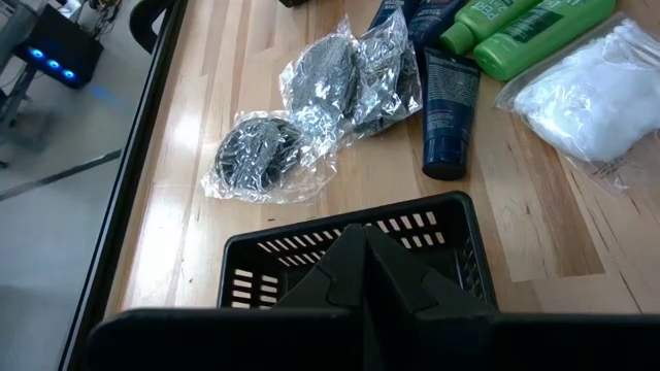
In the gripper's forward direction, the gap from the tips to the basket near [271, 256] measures 107 mm.
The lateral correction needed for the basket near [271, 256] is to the left.
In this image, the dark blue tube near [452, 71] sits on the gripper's right.
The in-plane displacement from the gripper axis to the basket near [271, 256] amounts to 53 mm to the left and 69 mm down.
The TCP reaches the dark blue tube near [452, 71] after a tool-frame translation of 75 mm to the right, 53 mm up and 156 mm forward.
